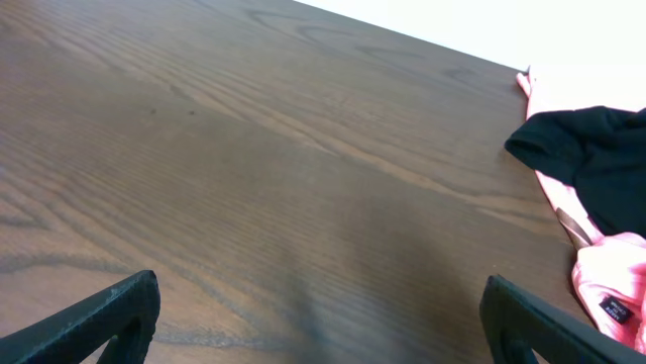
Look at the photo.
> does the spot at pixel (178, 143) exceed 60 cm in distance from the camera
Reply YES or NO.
NO
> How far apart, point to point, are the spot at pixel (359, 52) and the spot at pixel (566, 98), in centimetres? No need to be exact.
approx 29 cm
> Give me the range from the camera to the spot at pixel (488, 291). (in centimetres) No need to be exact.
I'd say 9 cm.
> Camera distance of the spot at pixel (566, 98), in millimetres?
That's 445 mm.
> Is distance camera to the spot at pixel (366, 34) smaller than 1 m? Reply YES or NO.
YES
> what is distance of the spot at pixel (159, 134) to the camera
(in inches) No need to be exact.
Close to 12 in.
